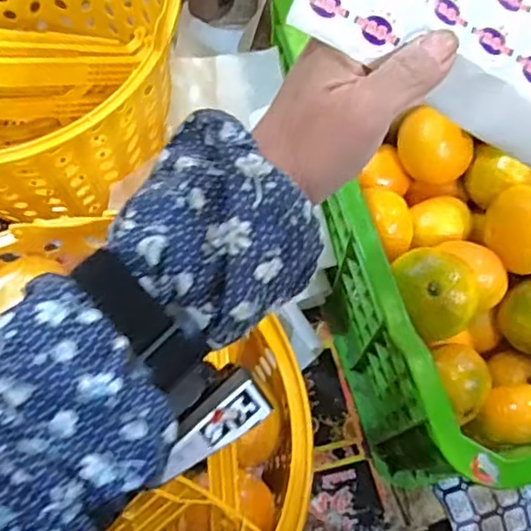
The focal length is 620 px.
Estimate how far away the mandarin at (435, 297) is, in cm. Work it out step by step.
Edges: (420, 248), (456, 337)
True size ≈ 7.2 cm
Size in pixels = sqrt((456 - 420)^2 + (337 - 248)^2) = 96 px
Distance = focal length * true size / size in pixels = 620 * 7.2 / 96 = 46.5 cm
